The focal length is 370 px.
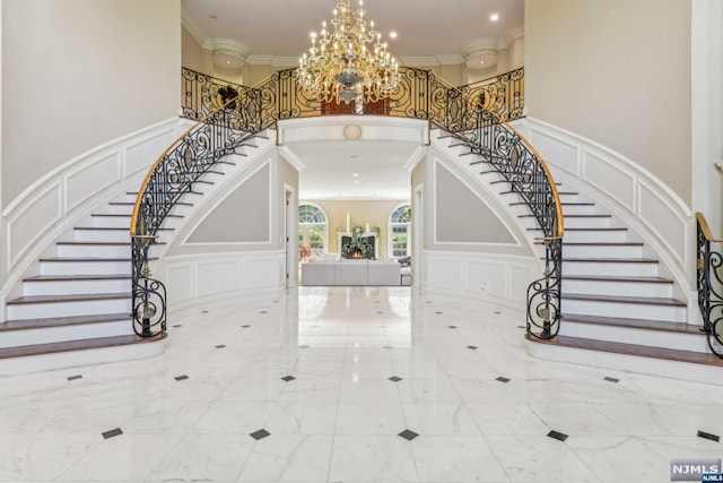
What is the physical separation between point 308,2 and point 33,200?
6167 millimetres

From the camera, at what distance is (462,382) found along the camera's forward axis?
123 inches

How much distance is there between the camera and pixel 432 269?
23.2 ft

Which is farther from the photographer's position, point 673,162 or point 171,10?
point 171,10

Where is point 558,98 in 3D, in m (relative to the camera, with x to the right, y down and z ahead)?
(3.20, -2.31, 5.98)

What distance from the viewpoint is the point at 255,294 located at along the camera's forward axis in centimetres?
674

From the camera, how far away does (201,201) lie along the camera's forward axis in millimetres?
5848

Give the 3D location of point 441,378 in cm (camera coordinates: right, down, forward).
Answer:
(70, 119, 322)

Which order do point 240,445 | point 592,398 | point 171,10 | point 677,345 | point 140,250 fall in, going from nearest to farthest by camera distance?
1. point 240,445
2. point 592,398
3. point 677,345
4. point 140,250
5. point 171,10

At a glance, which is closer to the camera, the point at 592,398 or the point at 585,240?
the point at 592,398

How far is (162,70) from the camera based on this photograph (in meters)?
6.32

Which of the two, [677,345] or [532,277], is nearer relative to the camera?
[677,345]

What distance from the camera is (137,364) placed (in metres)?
3.52

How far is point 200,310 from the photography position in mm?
5766

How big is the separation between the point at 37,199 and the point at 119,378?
102 inches

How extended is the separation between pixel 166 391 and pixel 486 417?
2.44m

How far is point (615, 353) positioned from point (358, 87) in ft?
13.6

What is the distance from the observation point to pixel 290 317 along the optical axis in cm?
552

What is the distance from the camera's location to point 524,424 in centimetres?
244

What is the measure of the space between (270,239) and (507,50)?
725 cm

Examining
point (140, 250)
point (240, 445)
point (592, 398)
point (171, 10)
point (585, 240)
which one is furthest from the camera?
point (171, 10)

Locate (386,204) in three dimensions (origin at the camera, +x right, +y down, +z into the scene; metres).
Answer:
(1.25, -1.83, 18.12)

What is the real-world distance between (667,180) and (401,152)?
4918 millimetres
